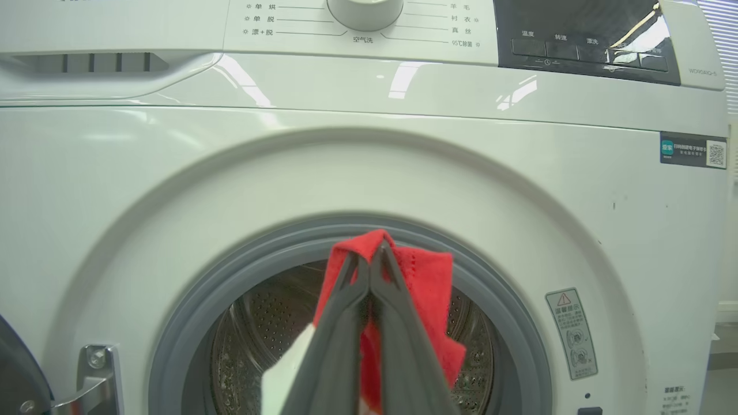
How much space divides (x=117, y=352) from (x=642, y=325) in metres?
0.418

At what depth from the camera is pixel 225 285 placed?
0.714 feet

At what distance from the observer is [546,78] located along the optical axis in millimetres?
202

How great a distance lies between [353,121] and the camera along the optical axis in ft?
0.663

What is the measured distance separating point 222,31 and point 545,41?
238 millimetres

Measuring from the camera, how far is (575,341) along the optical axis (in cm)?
21.9

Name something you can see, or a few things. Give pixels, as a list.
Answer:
- control dial (364,8)

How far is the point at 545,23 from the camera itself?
206mm

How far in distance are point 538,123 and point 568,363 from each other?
19.4cm

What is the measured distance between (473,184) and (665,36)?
0.653ft

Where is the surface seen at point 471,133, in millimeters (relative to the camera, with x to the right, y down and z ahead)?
(74, -48, 200)

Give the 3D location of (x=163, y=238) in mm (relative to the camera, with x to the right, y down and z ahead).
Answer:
(-160, 30, 217)

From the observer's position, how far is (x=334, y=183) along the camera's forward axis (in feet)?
0.706

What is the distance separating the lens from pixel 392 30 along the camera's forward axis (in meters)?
0.201

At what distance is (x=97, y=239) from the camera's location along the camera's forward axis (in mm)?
208
